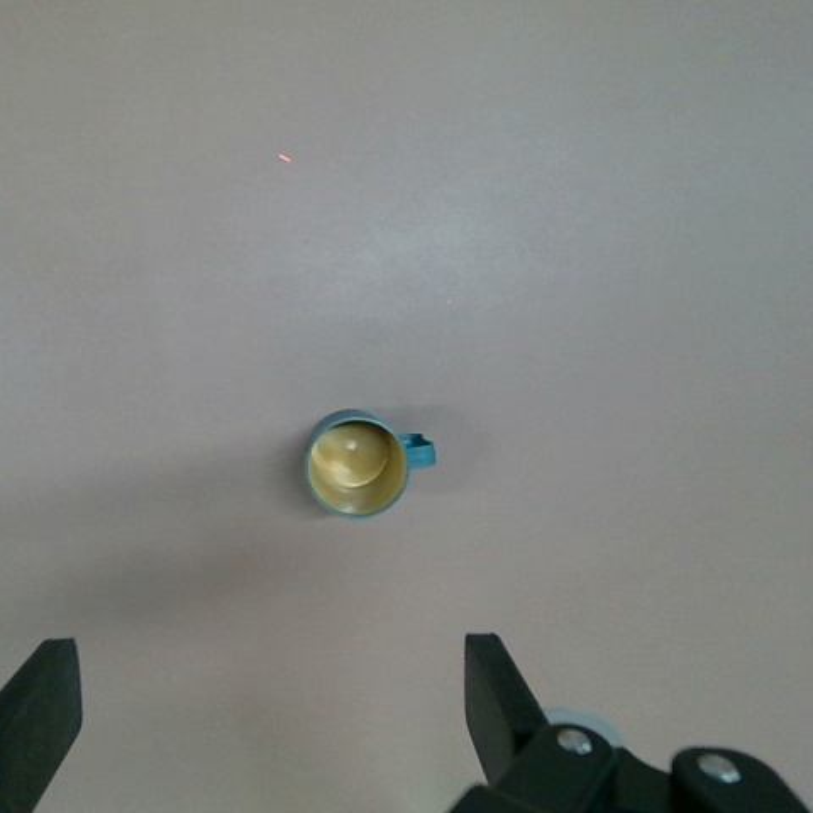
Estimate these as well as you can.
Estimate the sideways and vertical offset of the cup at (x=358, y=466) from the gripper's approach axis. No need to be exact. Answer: Right 53 millimeters and down 43 millimeters
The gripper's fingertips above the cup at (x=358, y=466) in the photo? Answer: No
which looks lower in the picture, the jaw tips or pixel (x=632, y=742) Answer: Pixel (x=632, y=742)
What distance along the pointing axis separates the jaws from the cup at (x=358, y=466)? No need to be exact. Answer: 431 millimeters
